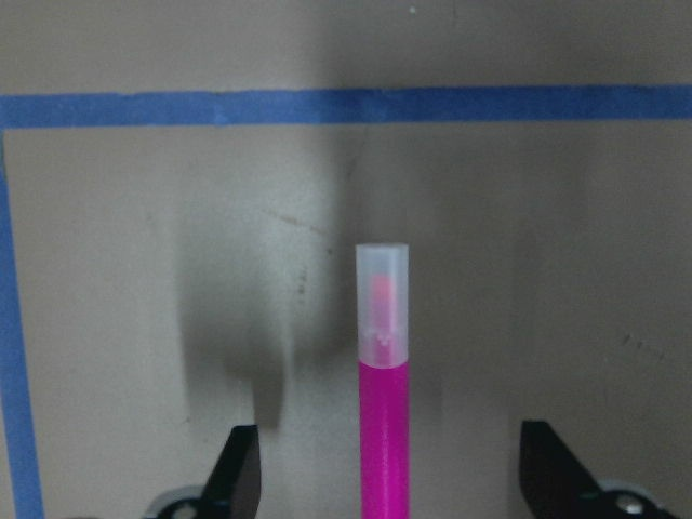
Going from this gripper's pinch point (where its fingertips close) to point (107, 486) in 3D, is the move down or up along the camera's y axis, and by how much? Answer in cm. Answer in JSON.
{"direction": "down", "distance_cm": 1.9}

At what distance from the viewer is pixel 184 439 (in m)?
0.17

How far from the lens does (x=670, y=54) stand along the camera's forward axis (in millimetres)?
149

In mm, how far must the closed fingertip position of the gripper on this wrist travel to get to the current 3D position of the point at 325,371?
30

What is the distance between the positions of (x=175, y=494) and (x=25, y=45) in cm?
15.0

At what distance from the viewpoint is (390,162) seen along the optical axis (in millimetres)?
154

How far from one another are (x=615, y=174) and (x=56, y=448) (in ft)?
0.66

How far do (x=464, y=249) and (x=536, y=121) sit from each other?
4.4cm

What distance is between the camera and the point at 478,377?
164 mm

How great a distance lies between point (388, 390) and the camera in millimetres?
158

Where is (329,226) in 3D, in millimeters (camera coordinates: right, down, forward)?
(-6, -11, 157)

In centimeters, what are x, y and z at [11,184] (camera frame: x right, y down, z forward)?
(-10.5, -2.4, 15.5)

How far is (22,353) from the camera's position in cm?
16.4

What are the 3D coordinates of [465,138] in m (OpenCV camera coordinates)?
(0.035, -0.037, 0.152)

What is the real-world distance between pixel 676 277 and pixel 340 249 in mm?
107

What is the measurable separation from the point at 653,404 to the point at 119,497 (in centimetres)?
18.2

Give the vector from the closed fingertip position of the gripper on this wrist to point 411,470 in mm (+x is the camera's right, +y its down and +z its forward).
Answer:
(9, 13, 9)

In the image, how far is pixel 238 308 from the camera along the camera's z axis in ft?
0.53

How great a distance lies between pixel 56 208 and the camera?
156 millimetres

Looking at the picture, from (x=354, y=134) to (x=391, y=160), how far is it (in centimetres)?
1.4

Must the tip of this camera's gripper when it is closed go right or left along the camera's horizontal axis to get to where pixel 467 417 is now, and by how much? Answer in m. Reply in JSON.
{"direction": "right", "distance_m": 0.027}

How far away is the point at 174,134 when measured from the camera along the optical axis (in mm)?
153
